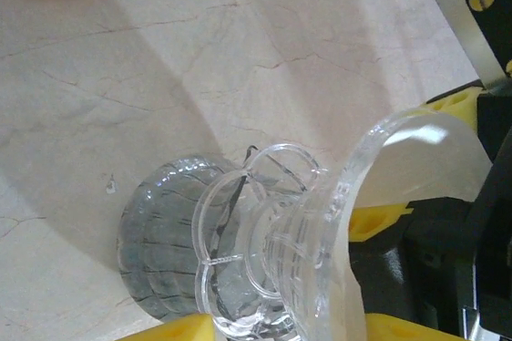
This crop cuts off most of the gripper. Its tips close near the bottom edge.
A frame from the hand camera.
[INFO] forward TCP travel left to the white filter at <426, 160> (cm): 4.9
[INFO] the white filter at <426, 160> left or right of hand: right
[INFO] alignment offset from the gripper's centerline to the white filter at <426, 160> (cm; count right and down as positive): 4.9, -3.0
